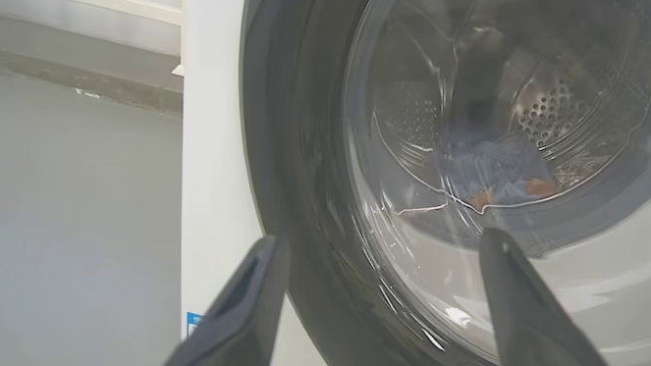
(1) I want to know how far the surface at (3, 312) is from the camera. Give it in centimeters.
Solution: 70.4
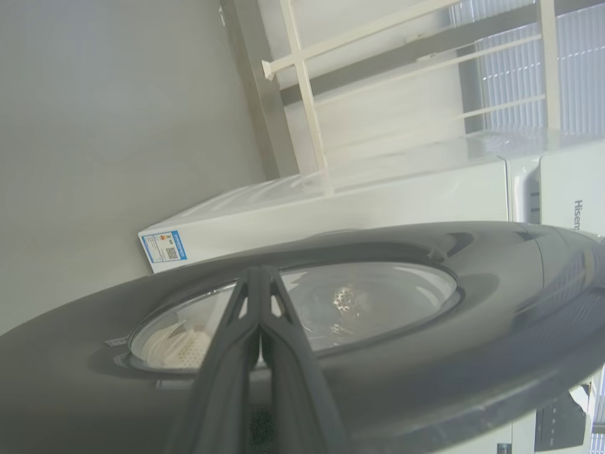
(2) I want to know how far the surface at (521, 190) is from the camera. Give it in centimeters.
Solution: 39.6
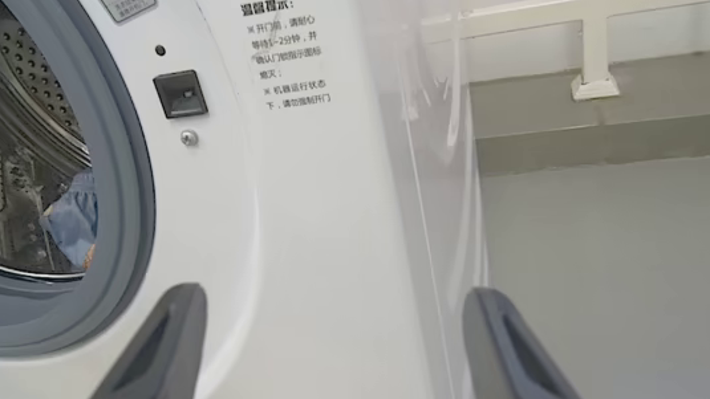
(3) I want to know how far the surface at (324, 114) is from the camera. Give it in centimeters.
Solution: 26.9
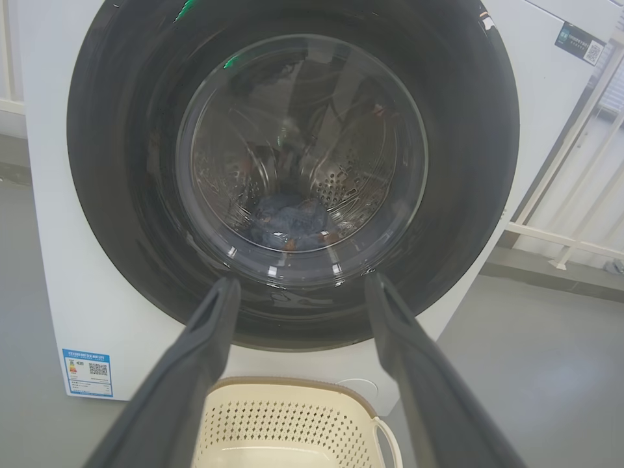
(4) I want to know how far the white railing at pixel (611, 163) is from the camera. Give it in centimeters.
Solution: 116.0
